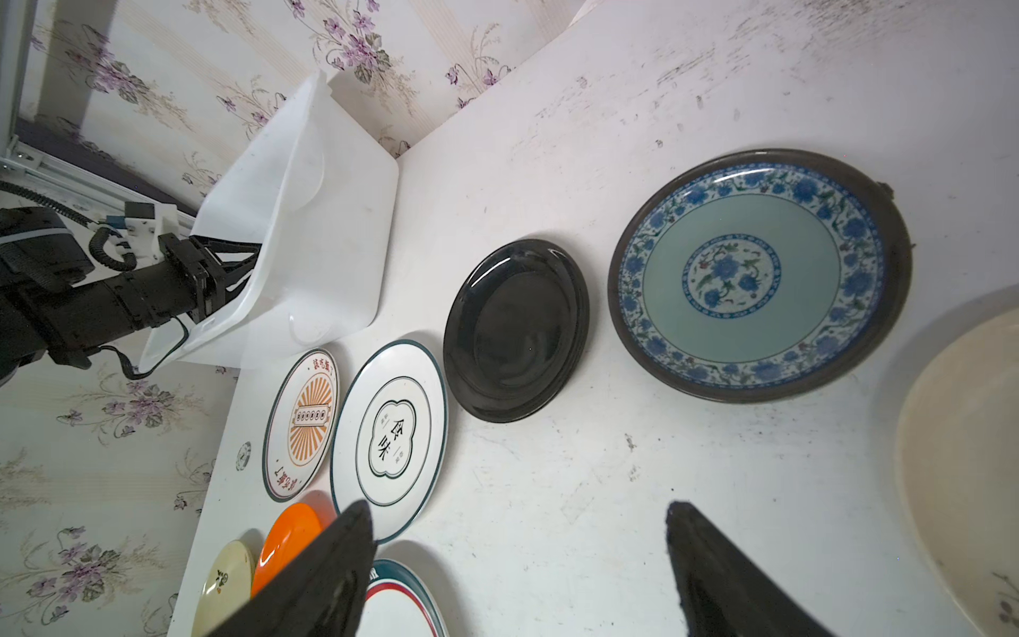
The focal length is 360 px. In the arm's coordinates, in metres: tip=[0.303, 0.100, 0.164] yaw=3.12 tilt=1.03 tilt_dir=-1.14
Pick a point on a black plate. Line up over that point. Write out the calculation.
Black plate: at (518, 319)
Spot straight below the gripper: (667, 499)
Gap right in the picture ≈ -0.102 m
Gap up in the picture ≈ 0.132 m
Picture right, in the arm's axes = (cos(yaw), sin(yaw)) = (cos(3.12), sin(3.12)) = (-1.000, 0.022)
Picture up, in the arm's axes = (-sin(yaw), cos(yaw)) = (-0.022, -1.000)
Move = gap right × picture right + gap up × picture up = -0.102 × (-1.000, 0.022) + 0.132 × (-0.022, -1.000) = (0.099, -0.134) m
Goal = tip + move = (0.303, 0.100) + (0.099, -0.134) = (0.402, -0.034) m
Length of the move = √(0.099² + (-0.134)²) = 0.167 m
Lined up before the move (within 0.02 m)? 0.167 ≥ 0.02, so no
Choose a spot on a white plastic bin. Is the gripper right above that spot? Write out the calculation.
White plastic bin: at (305, 195)
Spot straight below the gripper: (667, 499)
Gap right in the picture ≈ -0.294 m
Gap up in the picture ≈ 0.275 m
Picture right, in the arm's axes = (cos(yaw), sin(yaw)) = (cos(3.12), sin(3.12)) = (-1.000, 0.022)
Picture up, in the arm's axes = (-sin(yaw), cos(yaw)) = (-0.022, -1.000)
Move = gap right × picture right + gap up × picture up = -0.294 × (-1.000, 0.022) + 0.275 × (-0.022, -1.000) = (0.288, -0.281) m
Goal = tip + move = (0.303, 0.100) + (0.288, -0.281) = (0.591, -0.181) m
Length of the move = √(0.288² + (-0.281)²) = 0.402 m
Lined up (within 0.02 m)? 0.402 ≥ 0.02, so no
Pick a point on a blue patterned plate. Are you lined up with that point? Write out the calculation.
Blue patterned plate: at (762, 264)
Spot straight below the gripper: (667, 499)
Gap right in the picture ≈ 0.077 m
Gap up in the picture ≈ 0.122 m
Picture right, in the arm's axes = (cos(yaw), sin(yaw)) = (cos(3.12), sin(3.12)) = (-1.000, 0.022)
Picture up, in the arm's axes = (-sin(yaw), cos(yaw)) = (-0.022, -1.000)
Move = gap right × picture right + gap up × picture up = 0.077 × (-1.000, 0.022) + 0.122 × (-0.022, -1.000) = (-0.080, -0.120) m
Goal = tip + move = (0.303, 0.100) + (-0.080, -0.120) = (0.223, -0.020) m
Length of the move = √((-0.080)² + (-0.120)²) = 0.144 m
Lined up (within 0.02 m)? 0.144 ≥ 0.02, so no
